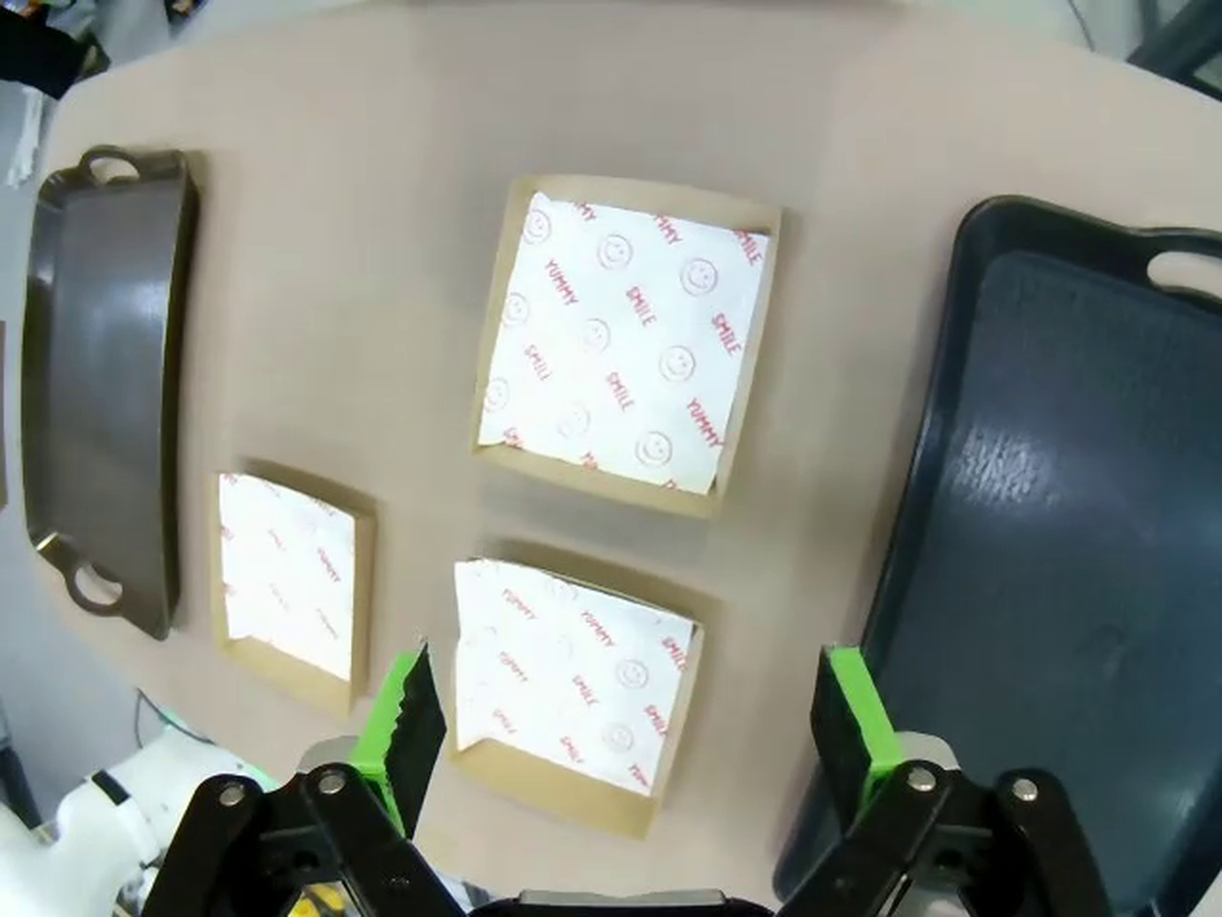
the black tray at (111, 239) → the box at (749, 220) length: 520 mm
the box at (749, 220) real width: 133 mm
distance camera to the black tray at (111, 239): 452 mm
